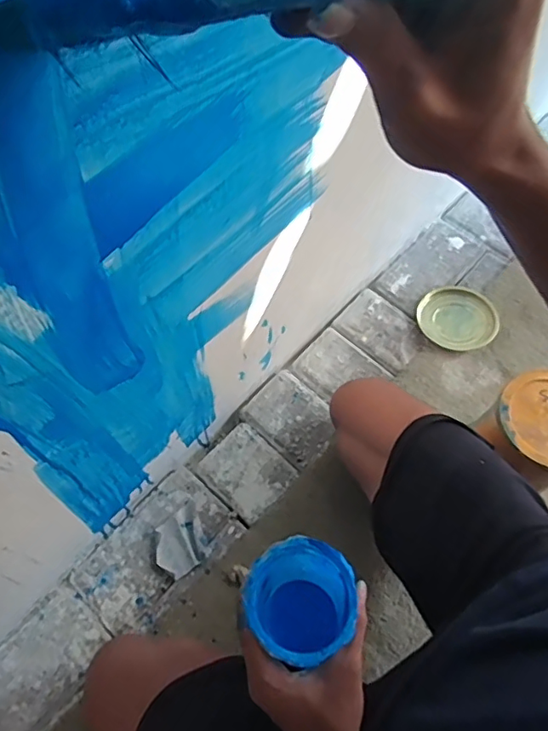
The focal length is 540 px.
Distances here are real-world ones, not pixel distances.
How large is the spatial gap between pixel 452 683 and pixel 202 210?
42.5 cm

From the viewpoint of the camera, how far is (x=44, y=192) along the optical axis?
325mm

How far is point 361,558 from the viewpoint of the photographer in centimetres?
74.9

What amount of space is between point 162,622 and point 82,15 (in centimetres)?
69.2

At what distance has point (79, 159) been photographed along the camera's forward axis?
0.328m

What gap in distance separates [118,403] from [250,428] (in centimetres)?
30.6

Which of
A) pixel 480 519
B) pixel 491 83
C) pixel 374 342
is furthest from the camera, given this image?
pixel 374 342

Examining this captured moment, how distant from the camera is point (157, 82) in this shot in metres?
0.333

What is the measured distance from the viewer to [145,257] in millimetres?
439

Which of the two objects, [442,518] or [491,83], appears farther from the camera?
[442,518]

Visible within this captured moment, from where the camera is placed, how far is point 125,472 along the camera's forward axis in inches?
26.83

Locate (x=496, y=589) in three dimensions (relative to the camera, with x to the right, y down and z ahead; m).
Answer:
(0.191, 0.191, 0.483)

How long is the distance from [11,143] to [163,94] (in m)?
0.107

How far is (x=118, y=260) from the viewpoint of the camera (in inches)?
16.30

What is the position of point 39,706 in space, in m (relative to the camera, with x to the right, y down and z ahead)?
(-0.283, 0.410, 0.667)

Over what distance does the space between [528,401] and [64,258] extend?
1.836ft

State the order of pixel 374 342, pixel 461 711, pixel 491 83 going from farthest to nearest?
pixel 374 342 > pixel 461 711 > pixel 491 83

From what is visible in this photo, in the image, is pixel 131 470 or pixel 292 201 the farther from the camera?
pixel 131 470

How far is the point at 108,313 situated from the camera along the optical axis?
1.469 ft

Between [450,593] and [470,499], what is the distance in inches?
3.65

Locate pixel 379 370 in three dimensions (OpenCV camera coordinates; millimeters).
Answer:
(170, 6, 881)

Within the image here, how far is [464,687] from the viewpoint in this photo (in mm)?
424

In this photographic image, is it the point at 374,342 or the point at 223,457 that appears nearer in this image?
the point at 223,457
